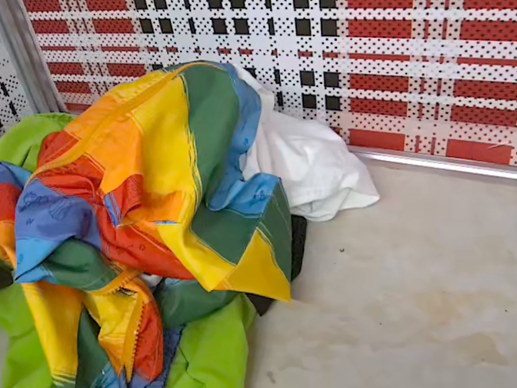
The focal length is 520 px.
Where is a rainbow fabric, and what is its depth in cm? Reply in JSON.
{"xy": [131, 203], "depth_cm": 39.4}
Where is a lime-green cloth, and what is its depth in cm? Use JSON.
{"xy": [208, 366], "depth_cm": 41.4}
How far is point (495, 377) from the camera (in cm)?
39.9
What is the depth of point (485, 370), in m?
0.405
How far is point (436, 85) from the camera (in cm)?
58.8
